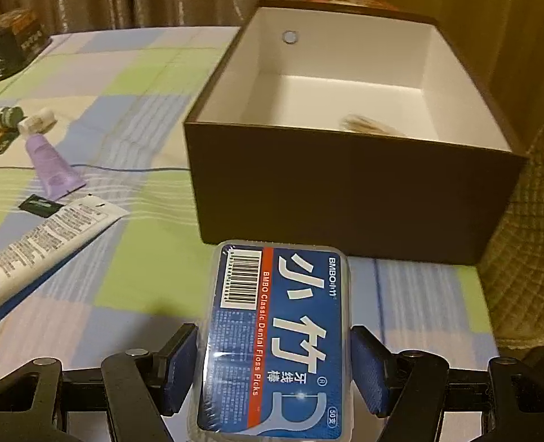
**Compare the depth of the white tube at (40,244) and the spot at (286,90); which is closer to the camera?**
the white tube at (40,244)

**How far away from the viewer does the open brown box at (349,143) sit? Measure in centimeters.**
26.3 cm

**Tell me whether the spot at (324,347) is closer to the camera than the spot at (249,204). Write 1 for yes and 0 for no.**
1

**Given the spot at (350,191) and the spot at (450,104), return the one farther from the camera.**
the spot at (450,104)

